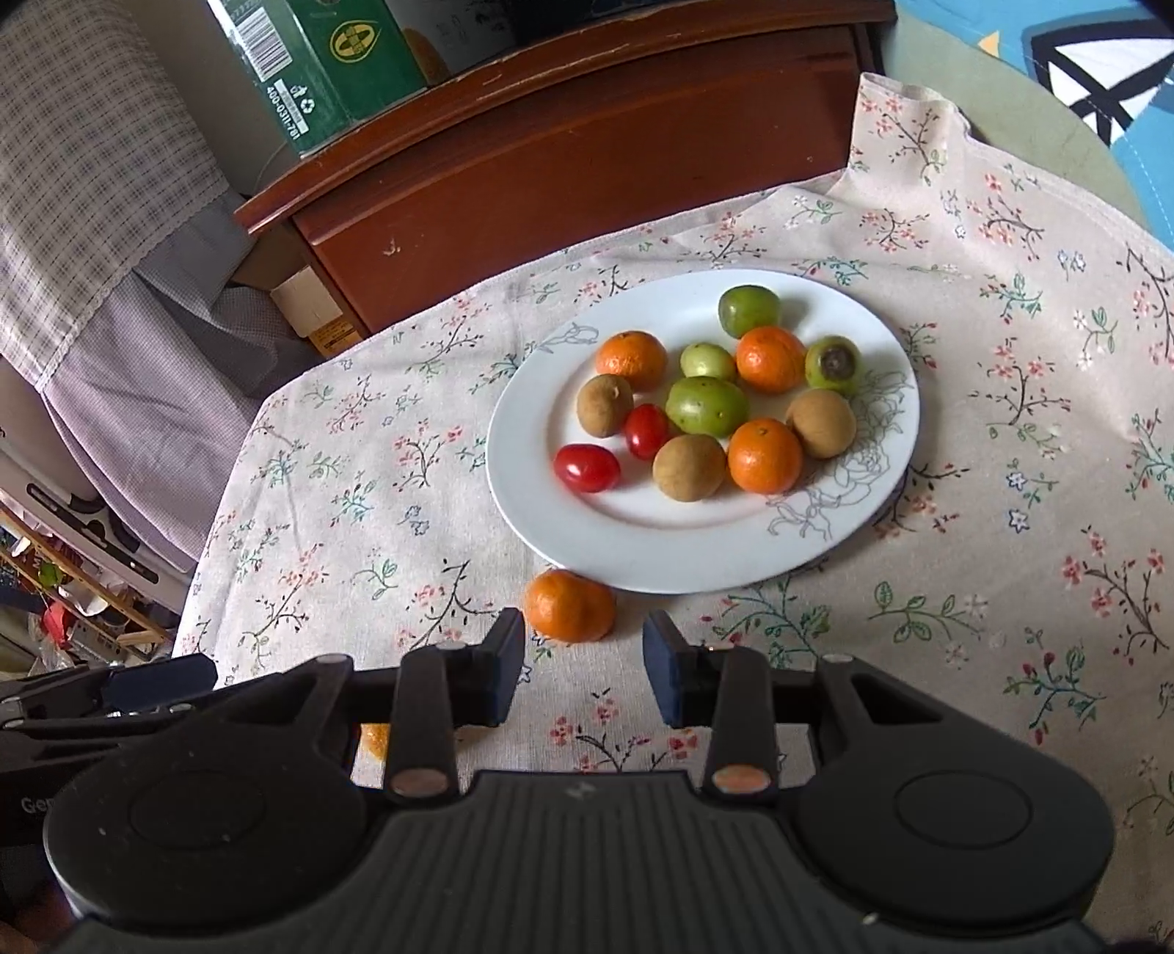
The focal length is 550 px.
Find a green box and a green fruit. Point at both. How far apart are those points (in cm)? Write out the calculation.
Green box: at (328, 64), depth ≈ 24.2 cm
Green fruit: at (703, 405), depth ≈ 22.0 cm
Difference across the image ≈ 32.0 cm
Depth difference = 24.2 − 22.0 = 2.2 cm
Distance = √(difference across the image² + depth difference²) = √(32.0² + 2.2²) = 32.1 cm
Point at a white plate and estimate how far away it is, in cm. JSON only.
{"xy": [629, 538], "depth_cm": 21.2}
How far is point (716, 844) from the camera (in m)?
0.046
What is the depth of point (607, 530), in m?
0.218
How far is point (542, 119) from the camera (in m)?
0.298
